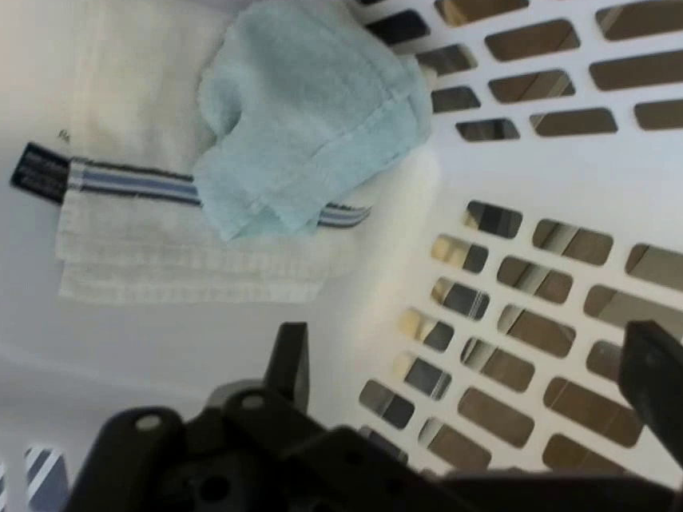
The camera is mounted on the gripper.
The depth at the surface at column 275, row 444 is 10.0 cm.
In the real scene, the surface at column 140, row 258 and the folded white towel at column 132, row 232 are separated by 1.8 cm, point to point.
Measured from the camera, the folded white towel at column 132, row 232 is 34.9 cm away.
